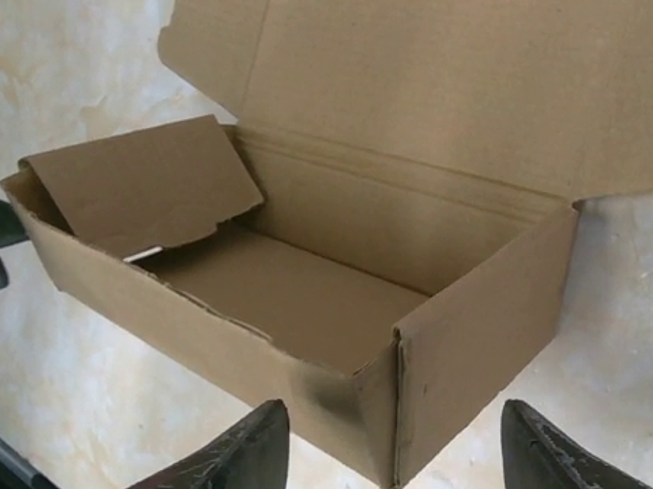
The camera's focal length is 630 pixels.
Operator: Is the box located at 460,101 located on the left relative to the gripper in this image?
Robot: No.
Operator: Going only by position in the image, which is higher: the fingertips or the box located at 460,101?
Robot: The box located at 460,101.
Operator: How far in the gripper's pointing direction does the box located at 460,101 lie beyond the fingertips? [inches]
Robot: 5.6
